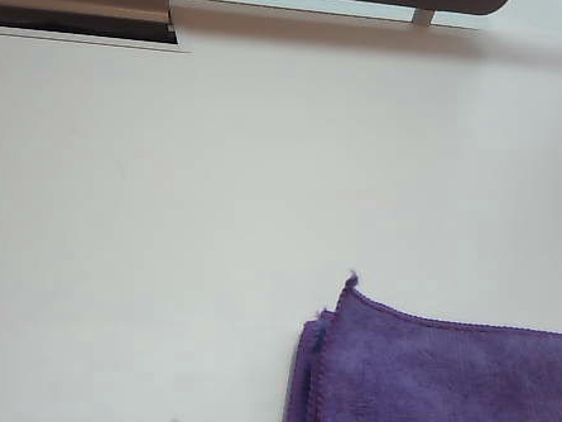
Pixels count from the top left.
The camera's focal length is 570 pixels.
<question>Camera-to-point at (281, 162) range?</question>
<answer>approx. 39.7 centimetres</answer>
<question>Depth to the point at (467, 197), please.</question>
<answer>approx. 41.0 centimetres</answer>
<question>Distance of the point at (221, 360) from the lens?</question>
<answer>approx. 25.0 centimetres</answer>
<question>What distance separates the point at (467, 108) from the camera?</question>
<answer>approx. 53.9 centimetres</answer>
<question>I want to know how far the point at (528, 411) is from the camera.</question>
<answer>approx. 24.1 centimetres</answer>
